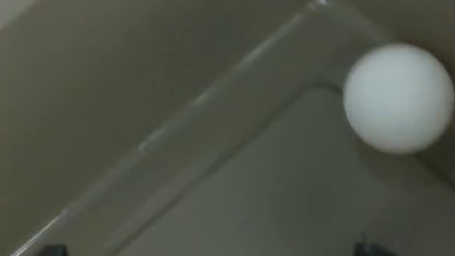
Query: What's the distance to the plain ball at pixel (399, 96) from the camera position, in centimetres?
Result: I'd say 24.3 cm.
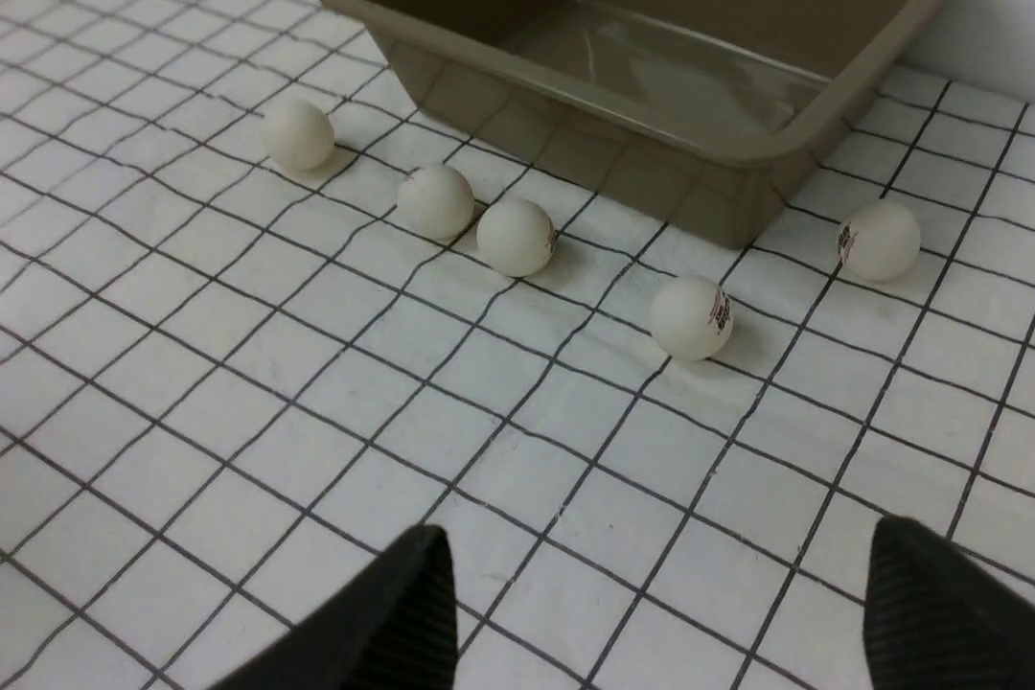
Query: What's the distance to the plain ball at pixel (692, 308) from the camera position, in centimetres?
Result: I'd say 39.1 cm.
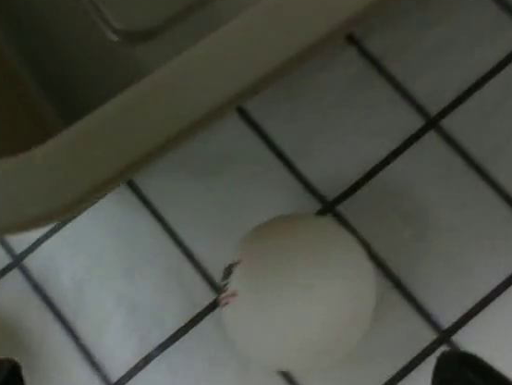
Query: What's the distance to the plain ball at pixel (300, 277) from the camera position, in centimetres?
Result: I'd say 20.1 cm.
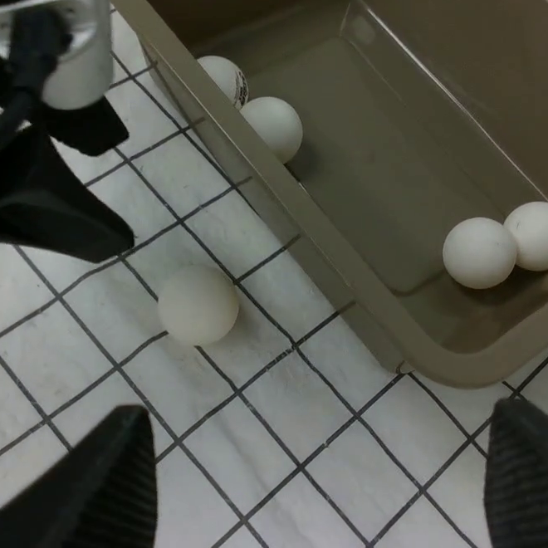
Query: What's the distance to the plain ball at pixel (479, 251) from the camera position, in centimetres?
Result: I'd say 40.7 cm.
